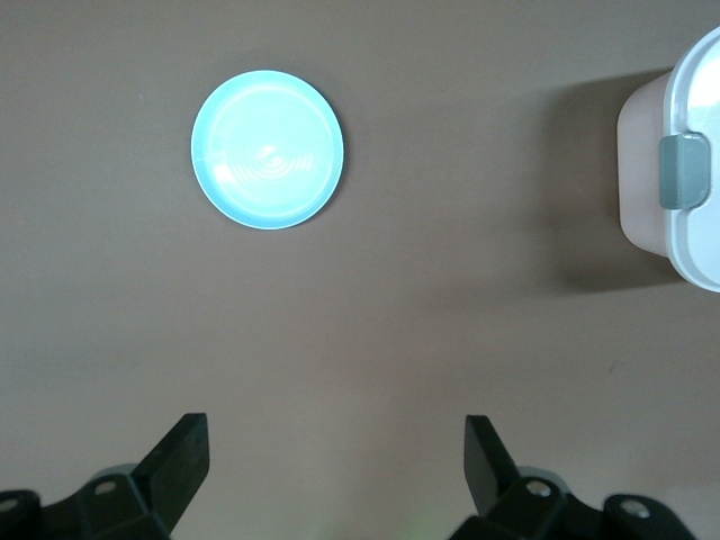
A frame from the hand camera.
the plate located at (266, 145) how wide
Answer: 18.5 centimeters
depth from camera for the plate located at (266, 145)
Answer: 53.3 centimeters
